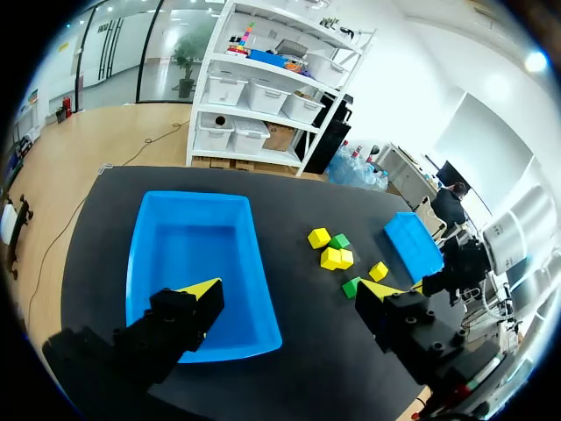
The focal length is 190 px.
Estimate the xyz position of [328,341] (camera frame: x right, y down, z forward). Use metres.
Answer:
(0.065, 0.210, 0.248)

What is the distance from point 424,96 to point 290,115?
2.50 m

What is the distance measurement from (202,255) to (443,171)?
3.05 m

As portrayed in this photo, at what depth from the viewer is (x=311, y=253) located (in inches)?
14.45

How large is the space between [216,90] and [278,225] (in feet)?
4.03

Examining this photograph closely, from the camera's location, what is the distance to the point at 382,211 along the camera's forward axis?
2.060ft

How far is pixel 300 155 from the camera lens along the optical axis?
6.131ft

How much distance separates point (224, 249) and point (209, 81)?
127.6 centimetres

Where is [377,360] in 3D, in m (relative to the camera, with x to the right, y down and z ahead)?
(0.169, 0.280, 0.242)

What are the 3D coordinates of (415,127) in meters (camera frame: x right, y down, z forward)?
(2.177, -1.494, 2.362)

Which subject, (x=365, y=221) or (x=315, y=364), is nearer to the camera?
(x=315, y=364)

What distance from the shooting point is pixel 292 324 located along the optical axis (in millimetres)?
251

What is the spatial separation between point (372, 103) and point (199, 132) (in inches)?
84.25

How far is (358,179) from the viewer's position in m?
1.80

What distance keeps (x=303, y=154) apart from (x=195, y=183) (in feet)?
5.22

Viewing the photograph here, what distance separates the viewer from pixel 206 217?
0.29 metres

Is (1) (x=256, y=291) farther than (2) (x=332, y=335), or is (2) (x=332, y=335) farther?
(2) (x=332, y=335)

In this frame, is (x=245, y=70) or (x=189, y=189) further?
(x=245, y=70)

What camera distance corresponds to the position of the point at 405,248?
1.527 feet

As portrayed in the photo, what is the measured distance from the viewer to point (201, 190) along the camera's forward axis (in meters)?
0.35

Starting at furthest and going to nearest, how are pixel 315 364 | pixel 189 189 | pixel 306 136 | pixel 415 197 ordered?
pixel 415 197
pixel 306 136
pixel 189 189
pixel 315 364

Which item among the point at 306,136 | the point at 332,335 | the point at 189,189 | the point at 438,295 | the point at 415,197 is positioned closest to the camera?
the point at 332,335

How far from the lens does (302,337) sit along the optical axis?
0.792 ft
